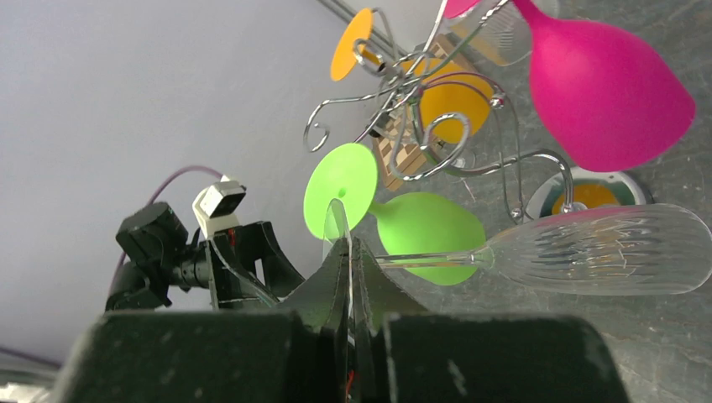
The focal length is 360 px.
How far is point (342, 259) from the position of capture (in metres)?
0.113

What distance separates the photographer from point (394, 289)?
0.090m

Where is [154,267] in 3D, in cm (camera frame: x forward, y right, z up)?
(47.3, -26.2, -8.5)

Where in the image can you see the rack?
(437,138)

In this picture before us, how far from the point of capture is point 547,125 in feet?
0.899

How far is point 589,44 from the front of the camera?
0.743 ft

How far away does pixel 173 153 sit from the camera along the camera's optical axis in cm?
79.2

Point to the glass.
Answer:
(604,253)

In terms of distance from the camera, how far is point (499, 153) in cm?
59.1

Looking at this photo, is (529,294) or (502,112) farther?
(502,112)

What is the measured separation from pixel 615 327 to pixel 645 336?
0.088 feet

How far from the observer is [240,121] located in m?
0.855

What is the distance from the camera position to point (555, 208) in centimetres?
48.1

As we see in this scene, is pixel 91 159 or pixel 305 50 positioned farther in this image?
pixel 305 50

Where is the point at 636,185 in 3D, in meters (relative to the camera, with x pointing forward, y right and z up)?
(0.409, 0.322, 0.019)

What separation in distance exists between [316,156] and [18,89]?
0.601 metres

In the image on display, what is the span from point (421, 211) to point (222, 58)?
70.2 cm

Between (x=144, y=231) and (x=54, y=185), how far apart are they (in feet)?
1.381
